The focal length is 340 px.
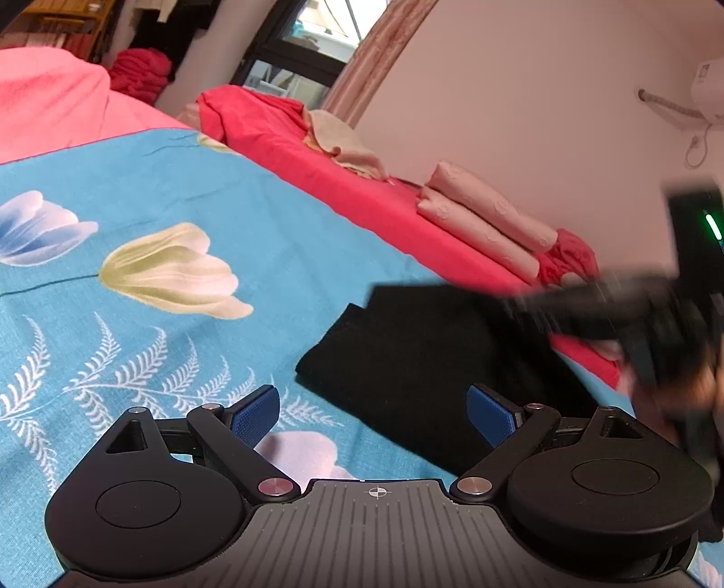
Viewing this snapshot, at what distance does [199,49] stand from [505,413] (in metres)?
2.22

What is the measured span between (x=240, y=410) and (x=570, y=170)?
5.454 ft

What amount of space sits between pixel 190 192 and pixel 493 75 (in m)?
1.47

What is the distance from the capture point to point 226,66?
1450 millimetres

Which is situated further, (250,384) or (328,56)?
(328,56)

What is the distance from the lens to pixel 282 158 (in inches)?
33.64

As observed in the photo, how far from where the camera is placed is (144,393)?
134mm

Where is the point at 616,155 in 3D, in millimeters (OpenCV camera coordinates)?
(1167, -728, 1198)

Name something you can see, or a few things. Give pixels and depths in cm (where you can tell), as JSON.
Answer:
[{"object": "red bed", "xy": [363, 190], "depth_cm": 90.1}, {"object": "pink cover", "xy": [45, 104]}, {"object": "black pants", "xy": [421, 362]}, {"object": "blue flowered bedsheet", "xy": [136, 190], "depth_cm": 26.6}]

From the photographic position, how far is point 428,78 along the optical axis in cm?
126.3

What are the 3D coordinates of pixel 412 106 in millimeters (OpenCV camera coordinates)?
(166, -905, 1327)

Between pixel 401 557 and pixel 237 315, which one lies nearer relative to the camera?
pixel 401 557

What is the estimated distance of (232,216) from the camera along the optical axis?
33.3 centimetres

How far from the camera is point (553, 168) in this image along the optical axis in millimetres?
1306

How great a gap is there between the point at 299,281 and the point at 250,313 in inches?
2.99

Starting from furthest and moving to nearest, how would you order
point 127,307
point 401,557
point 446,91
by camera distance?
point 446,91, point 127,307, point 401,557

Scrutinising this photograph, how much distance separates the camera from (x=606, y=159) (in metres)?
1.22

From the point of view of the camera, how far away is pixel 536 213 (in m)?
1.40
